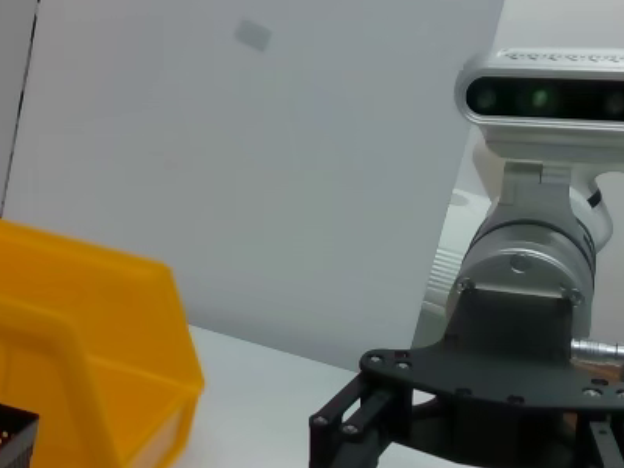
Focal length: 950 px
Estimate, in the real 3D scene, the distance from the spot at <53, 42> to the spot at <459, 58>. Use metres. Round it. approx 0.36m
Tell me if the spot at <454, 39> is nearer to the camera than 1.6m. yes
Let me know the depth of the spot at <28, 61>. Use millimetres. Somewhere near 859mm.
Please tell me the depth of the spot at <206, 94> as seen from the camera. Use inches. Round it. Its depth is about 34in.
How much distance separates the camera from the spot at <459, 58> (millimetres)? 834mm from the camera.
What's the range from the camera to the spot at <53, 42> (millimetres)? Maybe 858mm.
